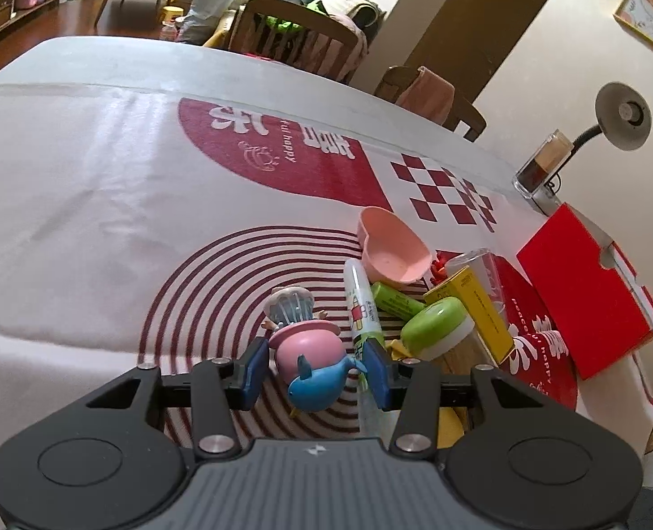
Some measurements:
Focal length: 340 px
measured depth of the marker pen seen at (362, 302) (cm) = 20.6
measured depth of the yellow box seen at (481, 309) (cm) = 21.5
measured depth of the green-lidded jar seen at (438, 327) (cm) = 18.4
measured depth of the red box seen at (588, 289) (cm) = 31.4
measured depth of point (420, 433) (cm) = 6.4
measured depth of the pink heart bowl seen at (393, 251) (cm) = 27.6
